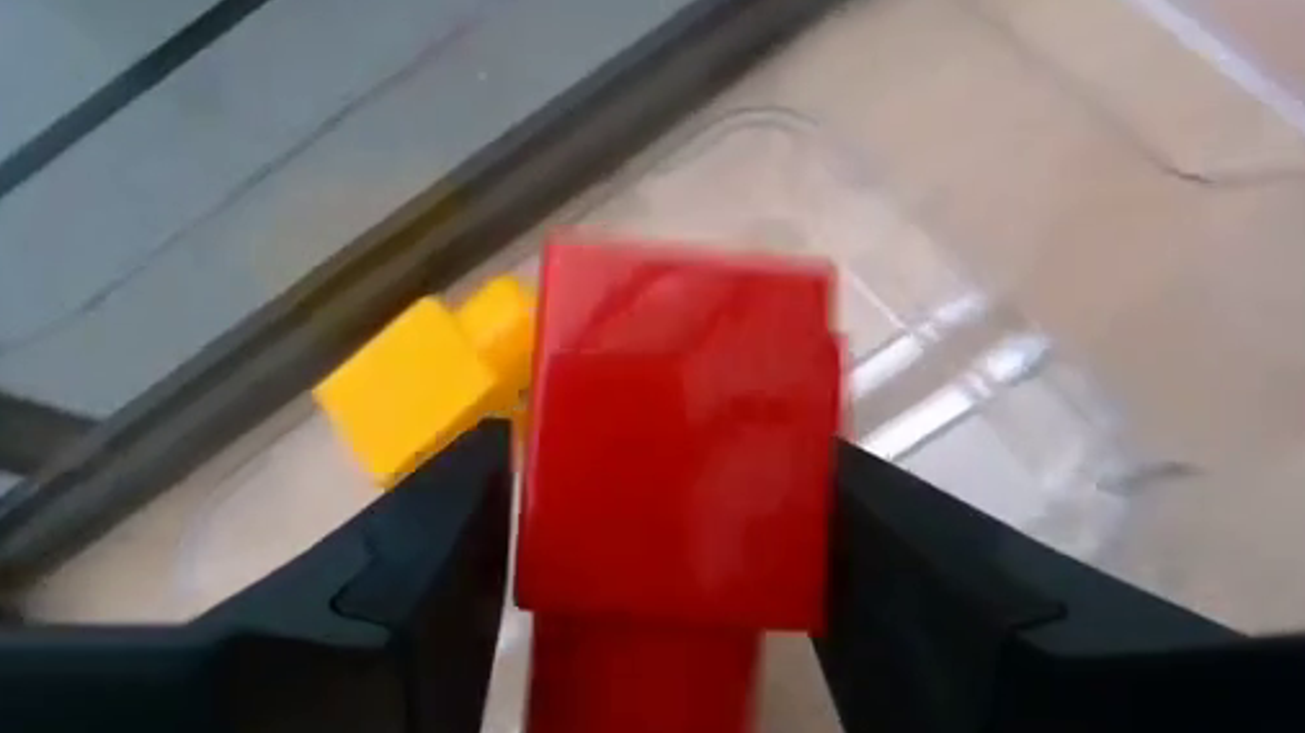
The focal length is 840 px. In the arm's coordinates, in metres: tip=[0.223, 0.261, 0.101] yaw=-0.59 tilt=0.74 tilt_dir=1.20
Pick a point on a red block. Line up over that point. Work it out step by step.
Red block: pixel (689, 354)
Where the gripper would land: (643, 470)
Gap right in the picture: about 0.008 m
Gap up in the picture: about 0.006 m
Picture right, in the arm's axes = (cos(yaw), sin(yaw)) = (cos(-0.59), sin(-0.59)) = (0.831, -0.556)
Picture up, in the arm's axes = (-sin(yaw), cos(yaw)) = (0.556, 0.831)
Move = gap right * picture right + gap up * picture up = 0.008 * (0.831, -0.556) + 0.006 * (0.556, 0.831) = (0.010, 0.001) m
New position = tip + move = (0.223, 0.261) + (0.010, 0.001) = (0.233, 0.262) m
Length of the move = sqrt(0.010^2 + 0.001^2) = 0.010 m
Lined up before the move (within 0.02 m)? 0.010 < 0.02, so yes
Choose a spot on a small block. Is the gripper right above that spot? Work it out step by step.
Small block: pixel (413, 391)
Where the gripper would land: (643, 470)
Gap right in the picture: about -0.061 m
Gap up in the picture: about 0.036 m
Picture right, in the arm's axes = (cos(yaw), sin(yaw)) = (cos(-0.59), sin(-0.59)) = (0.831, -0.556)
Picture up, in the arm's axes = (-sin(yaw), cos(yaw)) = (0.556, 0.831)
Move = gap right * picture right + gap up * picture up = -0.061 * (0.831, -0.556) + 0.036 * (0.556, 0.831) = (-0.031, 0.064) m
New position = tip + move = (0.223, 0.261) + (-0.031, 0.064) = (0.192, 0.325) m
Length of the move = sqrt((-0.031)^2 + 0.064^2) = 0.071 m
Lined up (within 0.02 m)? 0.071 >= 0.02, so no
